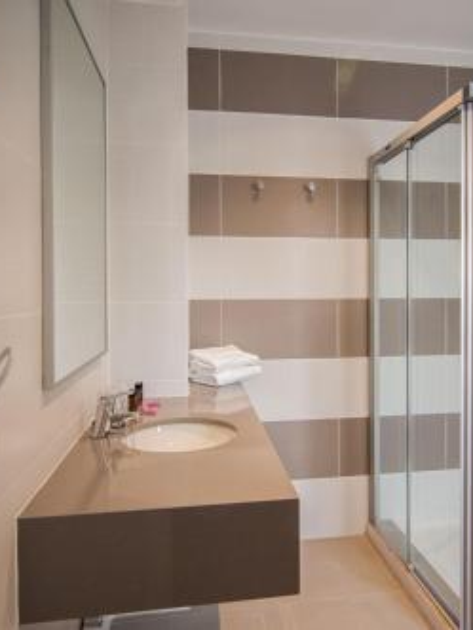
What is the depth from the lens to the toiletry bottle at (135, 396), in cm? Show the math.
Edges: (136, 381), (135, 412)
Actual span across the view ~ 10.7 cm
Span in pixels = sqrt((136 - 135)**2 + (412 - 381)**2) = 31 px
Focal length ~ 460 px
Distance from the camera = focal length * actual span / span in pixels = 460 * 10.7 / 31 = 158.8 cm
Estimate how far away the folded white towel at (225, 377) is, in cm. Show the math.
Edges: (189, 378), (262, 370)
Actual span across the view ~ 32.8 cm
Span in pixels = sqrt((262 - 189)**2 + (378 - 370)**2) = 73 px
Distance from the camera = focal length * actual span / span in pixels = 460 * 32.8 / 73 = 206.7 cm
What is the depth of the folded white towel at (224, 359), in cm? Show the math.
Edges: (189, 365), (258, 357)
Actual span across the view ~ 31.2 cm
Span in pixels = sqrt((258 - 189)**2 + (365 - 357)**2) = 69 px
Distance from the camera = focal length * actual span / span in pixels = 460 * 31.2 / 69 = 208.0 cm
